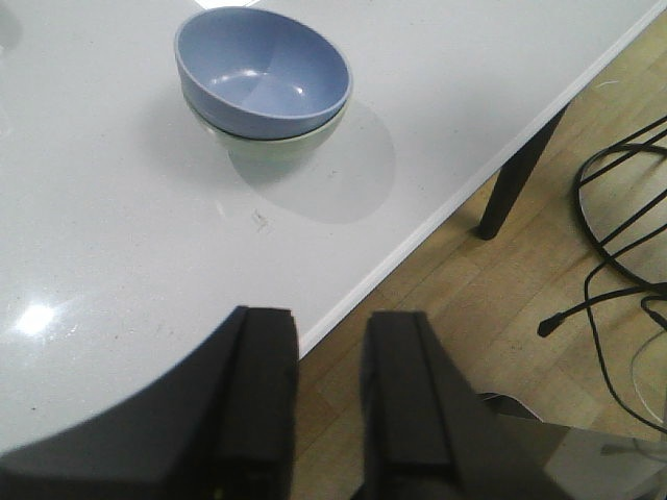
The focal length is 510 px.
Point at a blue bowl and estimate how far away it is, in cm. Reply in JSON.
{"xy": [263, 75], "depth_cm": 45.1}
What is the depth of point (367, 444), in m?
0.088
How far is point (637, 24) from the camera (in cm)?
55.2
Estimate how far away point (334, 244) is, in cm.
39.6
